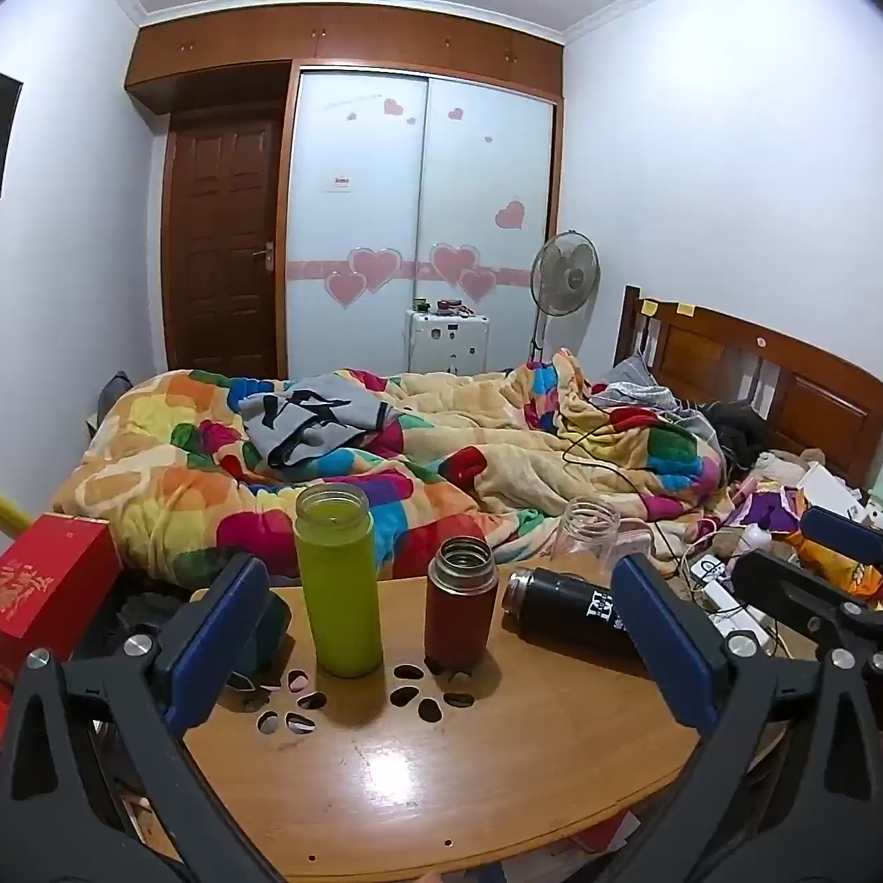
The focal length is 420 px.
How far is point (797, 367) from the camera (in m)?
0.92
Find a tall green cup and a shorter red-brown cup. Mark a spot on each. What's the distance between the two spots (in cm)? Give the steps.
Tall green cup: at (339, 585), depth ≈ 29.2 cm
Shorter red-brown cup: at (462, 604), depth ≈ 31.8 cm
Offset across the image ≈ 9.6 cm
Depth offset = 31.8 - 29.2 = 2.6 cm
Distance = √(offset across the image² + depth offset²) = √(9.6² + 2.6²) = 9.9 cm
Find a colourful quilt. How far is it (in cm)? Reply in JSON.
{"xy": [371, 462], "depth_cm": 80.5}
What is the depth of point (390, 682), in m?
0.34
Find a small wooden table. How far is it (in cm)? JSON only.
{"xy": [441, 767], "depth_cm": 25.7}
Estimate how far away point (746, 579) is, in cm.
10.8
